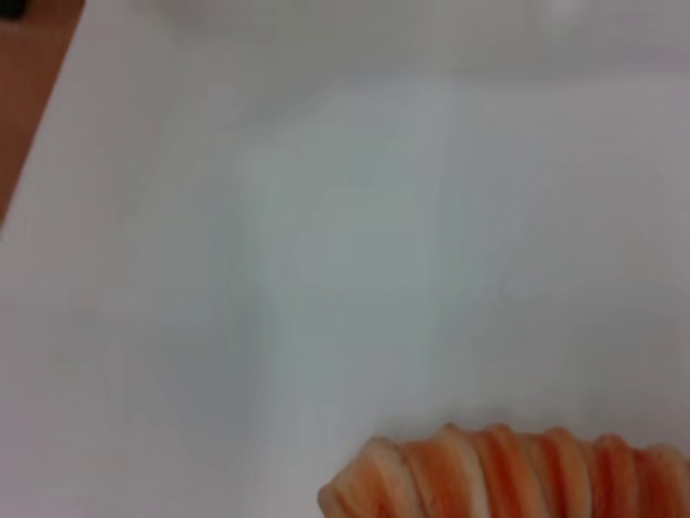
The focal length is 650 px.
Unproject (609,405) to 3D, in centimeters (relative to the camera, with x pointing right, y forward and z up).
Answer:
(8.6, 22.0, -4.8)

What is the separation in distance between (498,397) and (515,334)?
2.3 centimetres

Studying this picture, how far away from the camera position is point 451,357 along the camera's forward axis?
0.726 ft

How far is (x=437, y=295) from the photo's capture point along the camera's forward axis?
227 mm

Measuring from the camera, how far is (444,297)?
0.227 metres

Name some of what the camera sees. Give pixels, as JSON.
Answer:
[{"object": "bread", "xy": [507, 475]}]

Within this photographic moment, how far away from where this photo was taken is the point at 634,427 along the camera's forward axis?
21.8 cm

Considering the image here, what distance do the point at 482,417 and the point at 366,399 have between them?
0.039 m

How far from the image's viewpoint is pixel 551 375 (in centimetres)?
22.2

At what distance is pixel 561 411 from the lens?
21.8 cm

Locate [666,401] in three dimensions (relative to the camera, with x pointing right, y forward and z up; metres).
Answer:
(0.106, 0.222, -0.048)

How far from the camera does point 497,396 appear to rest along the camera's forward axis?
0.218 metres

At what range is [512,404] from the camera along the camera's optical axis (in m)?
0.217

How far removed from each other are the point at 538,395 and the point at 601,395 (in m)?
0.021
